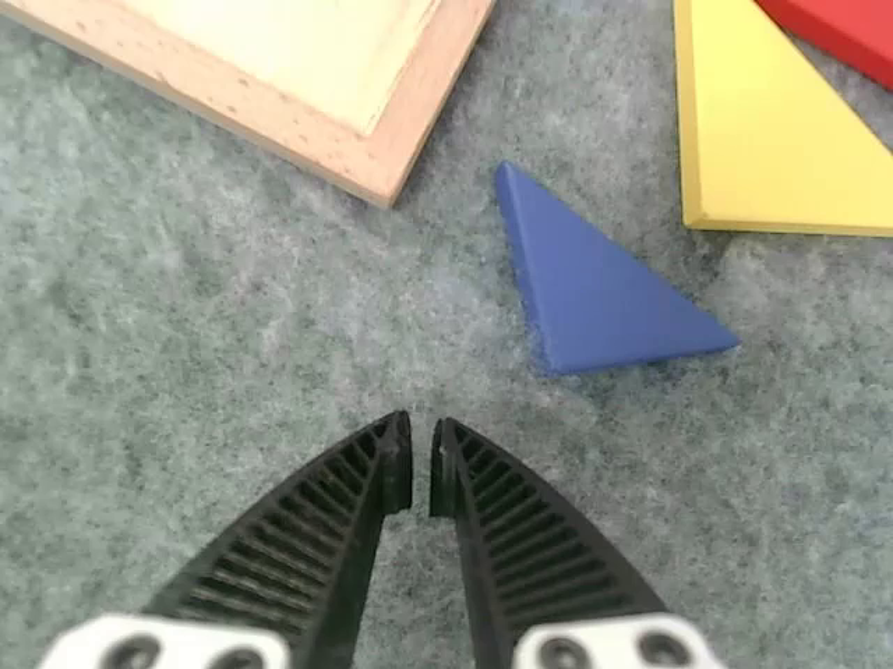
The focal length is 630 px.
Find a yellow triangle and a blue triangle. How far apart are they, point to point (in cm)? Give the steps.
Yellow triangle: pixel (775, 126), depth: about 15.6 cm
Blue triangle: pixel (593, 287), depth: about 14.1 cm
Gap in the image plane: about 6.3 cm
Depth gap = 15.6 - 14.1 = 1.5 cm
Distance = sqrt(gap in the image plane^2 + depth gap^2) = sqrt(6.3^2 + 1.5^2) = 6.5 cm
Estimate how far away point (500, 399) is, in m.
0.14
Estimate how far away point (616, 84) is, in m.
0.16
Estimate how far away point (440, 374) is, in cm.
14.3
